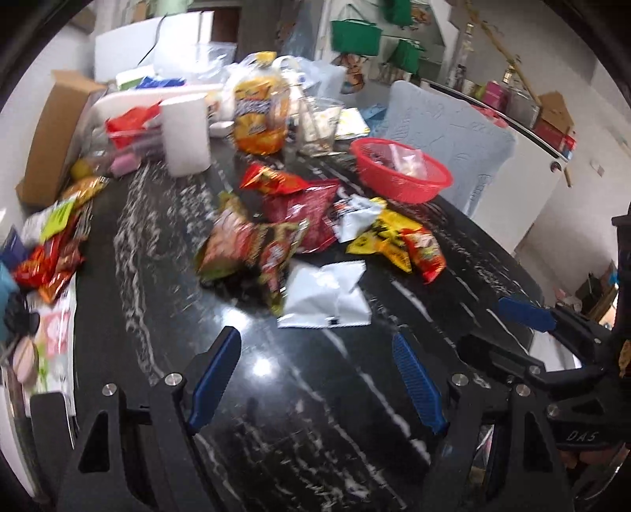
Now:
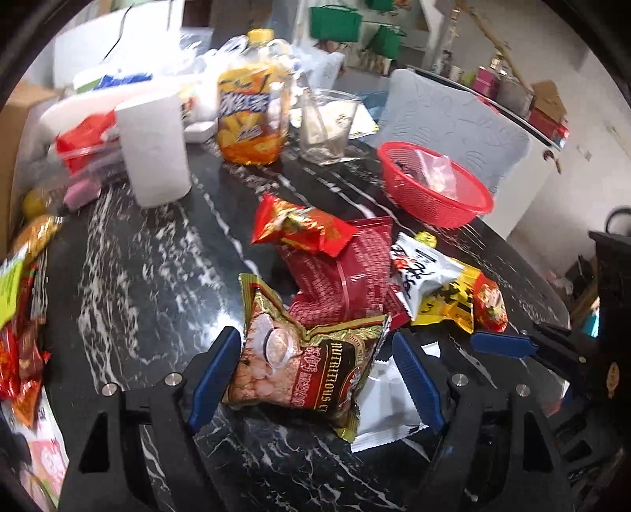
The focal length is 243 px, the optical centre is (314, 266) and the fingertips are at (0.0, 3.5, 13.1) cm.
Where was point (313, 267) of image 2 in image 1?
[276, 204]
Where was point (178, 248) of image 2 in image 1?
[195, 200]
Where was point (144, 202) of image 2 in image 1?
[174, 172]
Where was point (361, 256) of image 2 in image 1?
[309, 197]
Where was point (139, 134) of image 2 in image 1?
[172, 124]
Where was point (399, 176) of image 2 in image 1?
[367, 161]
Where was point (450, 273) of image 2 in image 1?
[376, 212]
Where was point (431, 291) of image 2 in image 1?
[364, 228]
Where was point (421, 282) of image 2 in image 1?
[349, 215]
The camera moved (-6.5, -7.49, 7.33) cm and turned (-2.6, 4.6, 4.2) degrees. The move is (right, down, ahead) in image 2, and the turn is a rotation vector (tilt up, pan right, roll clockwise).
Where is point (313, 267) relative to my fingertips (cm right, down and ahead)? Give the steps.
In image 1: (276, 204)
Lens distortion: small
Corrected for the turn = (276, 204) rotated by (2.6, -4.6, -4.2) degrees = (250, 195)
Shift in y = 195 - 267 = -72 px
Pixels from centre = 195 - 266 = -71 px
Depth = (focal length × move down - pixels from centre × move ahead) / shift = (243 × (-7.49) - (-71) × 7.33) / (-72) = (-1820.07 - (-520.43)) / (-72) = -1299.64 / (-72) = 18.1 cm
Right of the camera = (x - centre x) × depth / focal length = (313 - 314) × 18.1 / 243 = -0.1 cm
Down from the camera = (y - centre y) × depth / focal length = (267 - 266) × 18.1 / 243 = 0.1 cm
From the fingertips = (right, down, depth) - fingertips = (-0.1, 0.1, 18.1) - (0.0, 3.5, 13.1) = (-0.1, -3.4, 5.0) cm
If I closed now, would that point be between the fingertips? no
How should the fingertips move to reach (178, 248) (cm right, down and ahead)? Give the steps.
In image 1: (195, 200)
Lens distortion: too large to triangulate
Depth ≈ 20.3 cm
Right of the camera ≈ -12.8 cm
Down from the camera ≈ -1.7 cm
From the fingertips = (right, down, depth) - fingertips = (-12.8, -1.7, 20.3) - (0.0, 3.5, 13.1) = (-12.8, -5.2, 7.2) cm
If I closed now, would that point be between the fingertips? no
